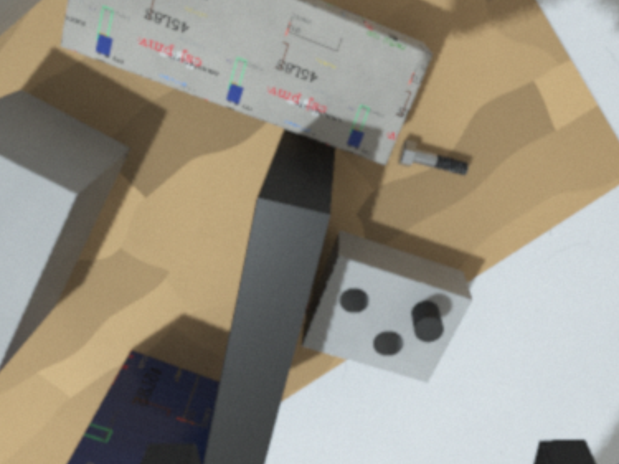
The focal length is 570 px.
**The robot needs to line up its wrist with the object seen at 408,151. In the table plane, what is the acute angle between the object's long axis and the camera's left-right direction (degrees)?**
13°

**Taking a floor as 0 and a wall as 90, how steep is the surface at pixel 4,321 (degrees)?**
0°

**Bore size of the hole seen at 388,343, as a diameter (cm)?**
1.8 centimeters

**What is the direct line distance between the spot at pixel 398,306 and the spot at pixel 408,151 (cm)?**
8.5 centimeters

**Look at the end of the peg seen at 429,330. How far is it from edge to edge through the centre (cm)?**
1.6 centimeters

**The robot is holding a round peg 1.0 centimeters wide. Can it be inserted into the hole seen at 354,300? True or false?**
true

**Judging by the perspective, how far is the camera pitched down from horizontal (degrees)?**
64°

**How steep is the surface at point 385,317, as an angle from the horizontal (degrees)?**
0°

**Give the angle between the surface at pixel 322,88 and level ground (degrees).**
0°

